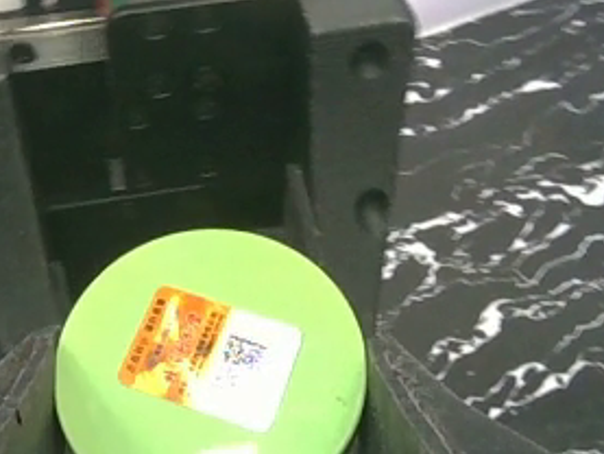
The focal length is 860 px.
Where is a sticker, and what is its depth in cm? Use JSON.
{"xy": [219, 361], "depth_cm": 13.3}
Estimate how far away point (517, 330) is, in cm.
59.5
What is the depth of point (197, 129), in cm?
18.9
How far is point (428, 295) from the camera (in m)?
0.63
